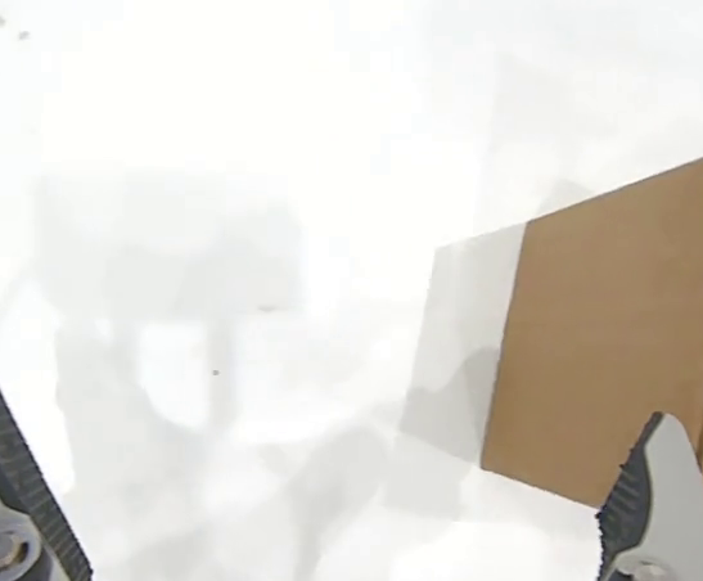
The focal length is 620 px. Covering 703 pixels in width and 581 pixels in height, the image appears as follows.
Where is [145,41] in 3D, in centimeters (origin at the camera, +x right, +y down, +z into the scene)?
(-5.4, -6.5, 17.1)

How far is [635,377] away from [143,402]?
123mm

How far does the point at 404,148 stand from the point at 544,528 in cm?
12.8

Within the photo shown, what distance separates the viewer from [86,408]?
0.157 meters

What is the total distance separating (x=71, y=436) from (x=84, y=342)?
0.99 inches

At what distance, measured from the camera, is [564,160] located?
0.207 meters

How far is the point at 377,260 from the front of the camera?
0.185 metres

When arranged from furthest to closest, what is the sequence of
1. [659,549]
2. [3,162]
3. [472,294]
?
[472,294] > [3,162] > [659,549]

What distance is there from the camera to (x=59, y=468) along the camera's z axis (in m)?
0.154

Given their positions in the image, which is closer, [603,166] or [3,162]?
[3,162]

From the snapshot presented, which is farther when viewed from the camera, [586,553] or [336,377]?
[586,553]

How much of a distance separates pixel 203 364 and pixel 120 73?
7.9cm

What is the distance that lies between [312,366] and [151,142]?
0.075 meters

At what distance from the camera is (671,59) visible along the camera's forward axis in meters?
0.222

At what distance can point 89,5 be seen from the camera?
167 millimetres

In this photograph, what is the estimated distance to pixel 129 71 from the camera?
16.9 cm

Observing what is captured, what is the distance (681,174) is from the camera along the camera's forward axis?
143 millimetres

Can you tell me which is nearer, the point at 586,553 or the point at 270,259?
the point at 270,259

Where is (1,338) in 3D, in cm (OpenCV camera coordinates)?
(-9.0, 1.2, 15.3)

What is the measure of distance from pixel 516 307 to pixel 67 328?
129 mm

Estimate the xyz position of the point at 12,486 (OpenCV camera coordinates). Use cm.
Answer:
(-4.5, 2.5, 7.6)

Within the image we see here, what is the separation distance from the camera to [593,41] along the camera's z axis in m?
0.213

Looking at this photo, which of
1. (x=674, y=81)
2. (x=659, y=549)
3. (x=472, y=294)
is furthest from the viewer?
(x=674, y=81)
